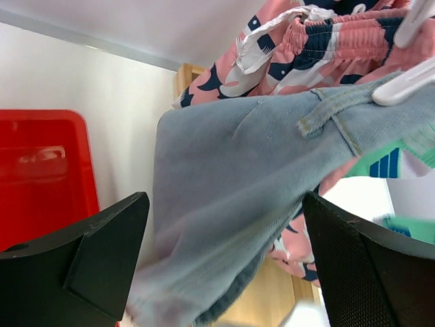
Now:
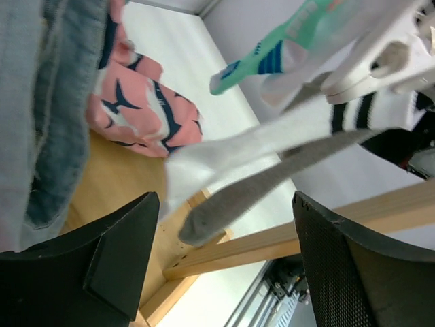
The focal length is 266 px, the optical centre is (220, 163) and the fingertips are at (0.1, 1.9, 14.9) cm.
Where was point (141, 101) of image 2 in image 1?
[299, 225]
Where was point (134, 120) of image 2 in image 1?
[289, 244]
